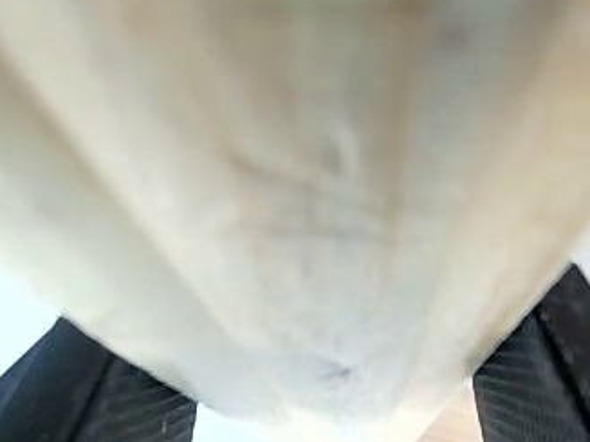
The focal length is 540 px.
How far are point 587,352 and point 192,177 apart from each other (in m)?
0.048

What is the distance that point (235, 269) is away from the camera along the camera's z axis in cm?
6.1

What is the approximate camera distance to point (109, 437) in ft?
0.206

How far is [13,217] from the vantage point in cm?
5.8

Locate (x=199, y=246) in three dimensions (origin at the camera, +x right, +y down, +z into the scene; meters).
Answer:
(-0.010, 0.003, 0.060)

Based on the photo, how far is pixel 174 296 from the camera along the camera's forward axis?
64 millimetres

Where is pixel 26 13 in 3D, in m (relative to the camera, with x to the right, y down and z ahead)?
(-0.024, -0.019, 0.050)

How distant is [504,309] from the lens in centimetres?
6.8

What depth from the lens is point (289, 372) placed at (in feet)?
0.236

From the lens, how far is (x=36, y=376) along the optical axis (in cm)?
6.4

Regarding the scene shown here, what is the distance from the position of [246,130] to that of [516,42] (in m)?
0.026

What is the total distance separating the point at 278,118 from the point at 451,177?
0.019 meters

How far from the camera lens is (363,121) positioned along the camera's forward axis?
0.168 feet

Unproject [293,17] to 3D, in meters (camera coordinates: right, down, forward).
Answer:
(0.000, -0.018, 0.048)

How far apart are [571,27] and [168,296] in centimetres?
5.0

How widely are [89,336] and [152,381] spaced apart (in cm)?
1.0

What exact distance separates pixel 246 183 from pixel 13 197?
0.078 feet

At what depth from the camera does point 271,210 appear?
57 mm
